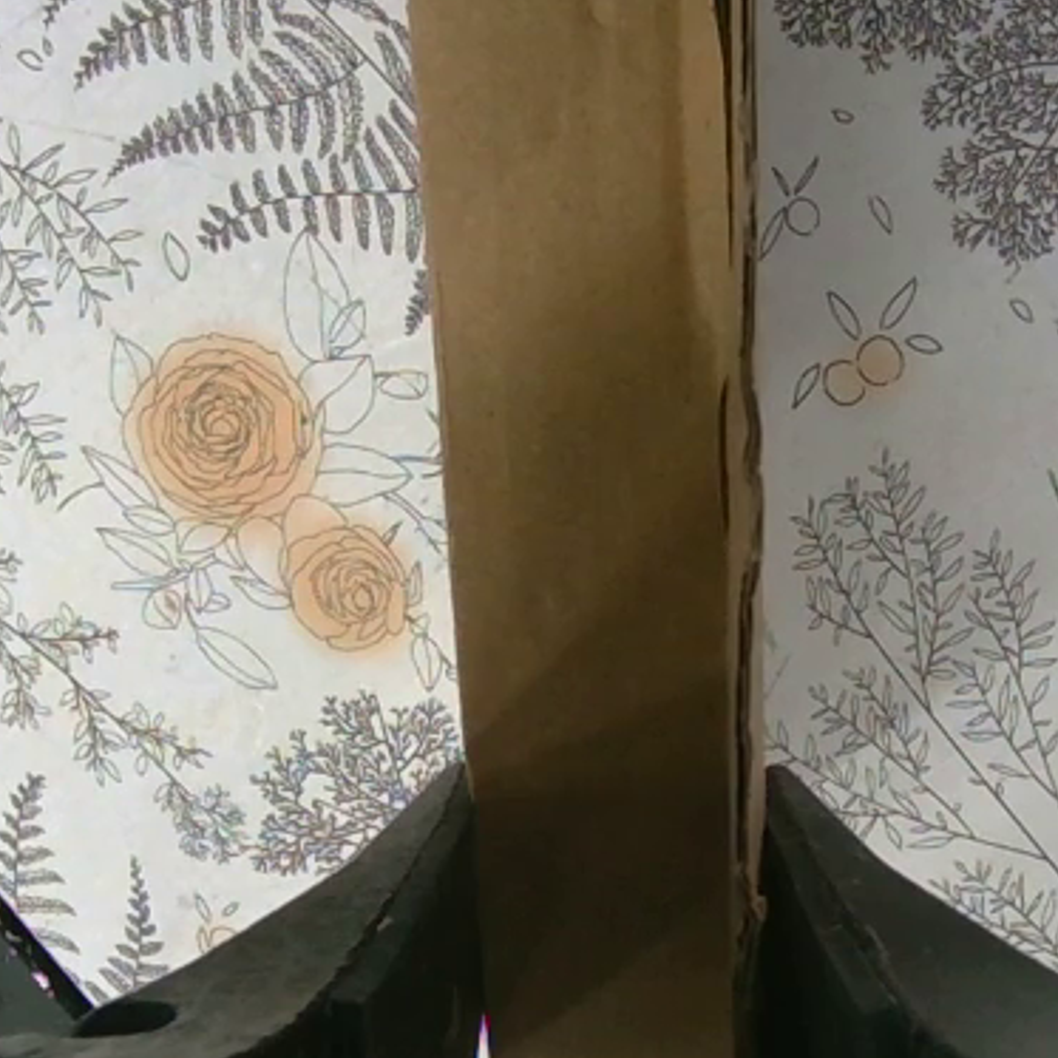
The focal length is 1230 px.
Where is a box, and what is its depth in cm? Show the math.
Pixel: (591, 511)
Endpoints: (458, 632), (733, 611)
Size in pixels = √((733 − 458)² + (632 − 611)²) = 276 px
Actual size ≈ 2.7 cm
Distance = focal length × actual size / size in pixels = 1230 × 2.7 / 276 = 12.0 cm
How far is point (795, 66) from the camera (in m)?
0.230
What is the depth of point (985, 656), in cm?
25.3
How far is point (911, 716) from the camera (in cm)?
25.7
